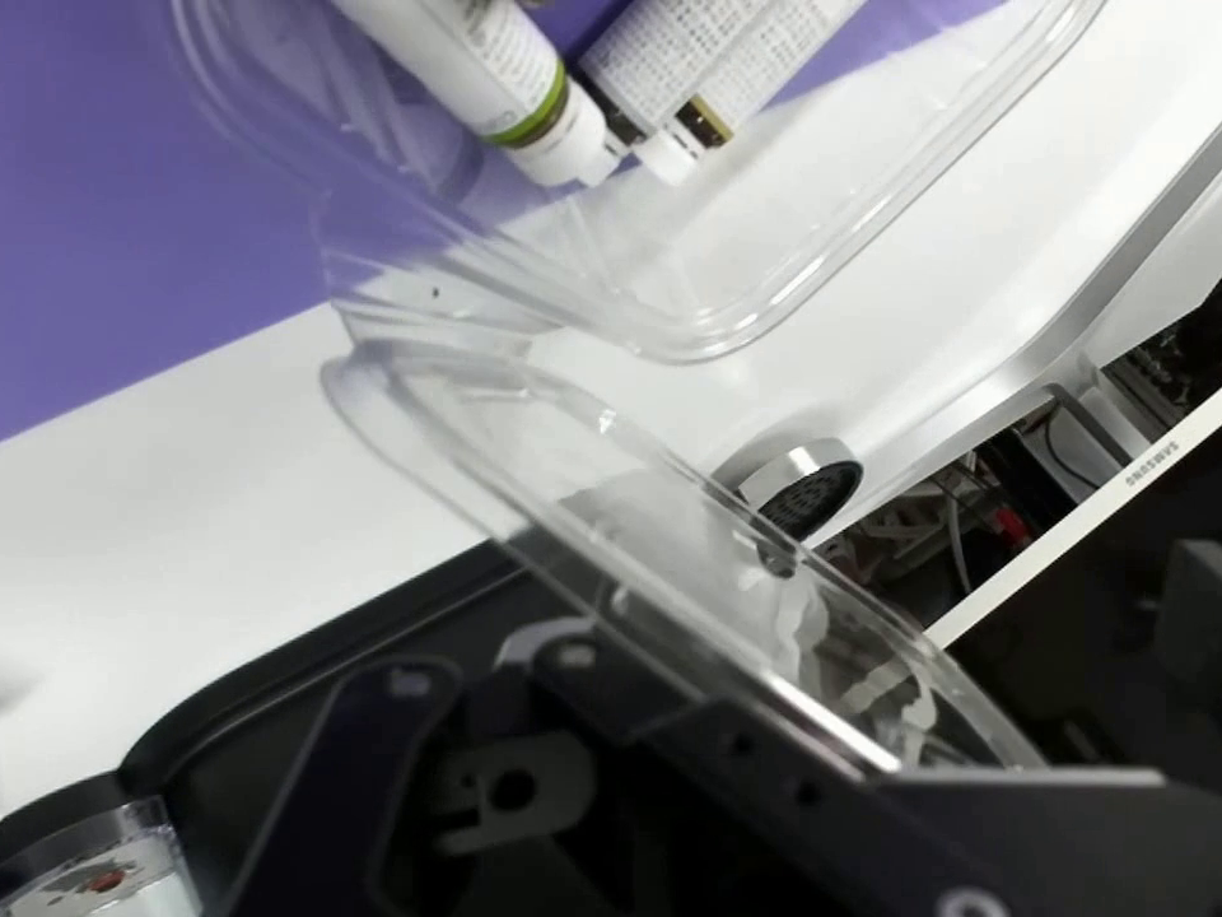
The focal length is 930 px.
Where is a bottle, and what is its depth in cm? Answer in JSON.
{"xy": [764, 55], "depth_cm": 24.1}
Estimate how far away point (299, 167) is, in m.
0.21
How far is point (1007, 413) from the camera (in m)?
0.69
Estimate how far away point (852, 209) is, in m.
0.37
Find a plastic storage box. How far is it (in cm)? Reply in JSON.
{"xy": [662, 265], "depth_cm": 32.3}
